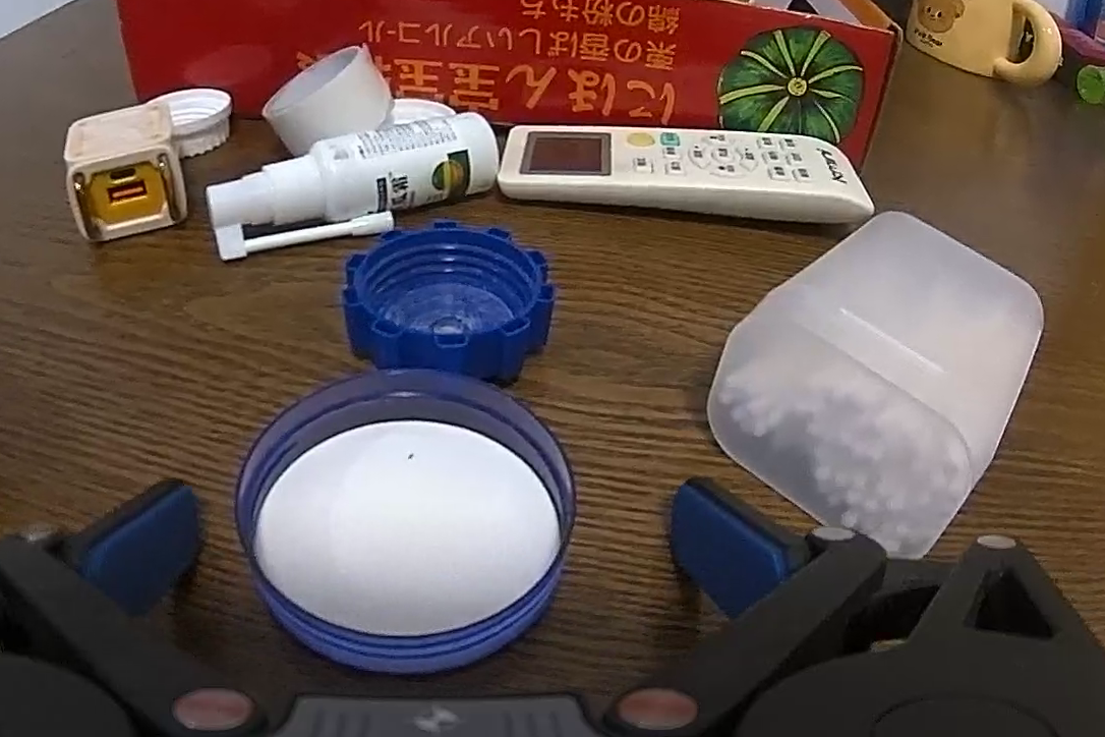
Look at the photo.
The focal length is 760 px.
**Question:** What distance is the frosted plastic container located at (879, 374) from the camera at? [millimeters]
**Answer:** 134 mm.

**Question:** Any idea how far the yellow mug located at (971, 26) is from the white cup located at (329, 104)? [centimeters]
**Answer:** 47.2 cm.

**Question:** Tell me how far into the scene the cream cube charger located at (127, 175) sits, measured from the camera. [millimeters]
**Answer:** 235 mm.

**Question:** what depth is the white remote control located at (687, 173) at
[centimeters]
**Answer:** 24.2 cm.

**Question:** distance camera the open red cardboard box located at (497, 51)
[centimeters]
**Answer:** 27.5 cm.

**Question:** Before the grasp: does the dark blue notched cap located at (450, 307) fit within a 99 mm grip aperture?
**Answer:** Yes.

